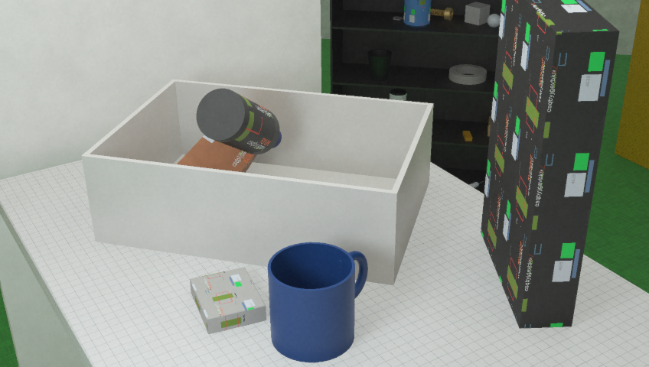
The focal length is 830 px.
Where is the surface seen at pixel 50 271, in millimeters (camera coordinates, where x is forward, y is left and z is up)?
(988, 324, -105)

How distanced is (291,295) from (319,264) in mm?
86

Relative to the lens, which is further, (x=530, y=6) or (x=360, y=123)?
(x=360, y=123)

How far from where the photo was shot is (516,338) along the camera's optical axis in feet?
2.86

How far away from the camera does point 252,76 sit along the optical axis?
1.40 meters

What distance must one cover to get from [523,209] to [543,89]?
140mm

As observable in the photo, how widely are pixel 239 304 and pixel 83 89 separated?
523 millimetres

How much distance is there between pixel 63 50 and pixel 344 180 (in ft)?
1.47

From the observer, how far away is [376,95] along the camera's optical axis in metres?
2.77

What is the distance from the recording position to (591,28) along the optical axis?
2.421ft

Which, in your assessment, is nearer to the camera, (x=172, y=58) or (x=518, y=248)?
(x=518, y=248)

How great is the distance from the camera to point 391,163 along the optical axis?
3.844ft

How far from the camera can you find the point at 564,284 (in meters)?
0.86

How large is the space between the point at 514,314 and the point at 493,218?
0.13 meters

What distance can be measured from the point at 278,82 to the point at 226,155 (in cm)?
37.2

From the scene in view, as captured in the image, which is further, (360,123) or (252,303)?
(360,123)

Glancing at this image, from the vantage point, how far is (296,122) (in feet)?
3.88

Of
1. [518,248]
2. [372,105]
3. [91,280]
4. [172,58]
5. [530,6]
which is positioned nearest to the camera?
[530,6]

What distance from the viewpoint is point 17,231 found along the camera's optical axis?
1071 mm

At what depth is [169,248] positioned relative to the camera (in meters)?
1.02

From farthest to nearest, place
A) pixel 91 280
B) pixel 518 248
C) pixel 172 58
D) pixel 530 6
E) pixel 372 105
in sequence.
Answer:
1. pixel 172 58
2. pixel 372 105
3. pixel 91 280
4. pixel 518 248
5. pixel 530 6

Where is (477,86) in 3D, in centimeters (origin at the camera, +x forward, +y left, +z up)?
(253.6, -46.6, 29.4)

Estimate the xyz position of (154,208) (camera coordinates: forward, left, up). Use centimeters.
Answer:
(99.7, 20.2, -3.0)
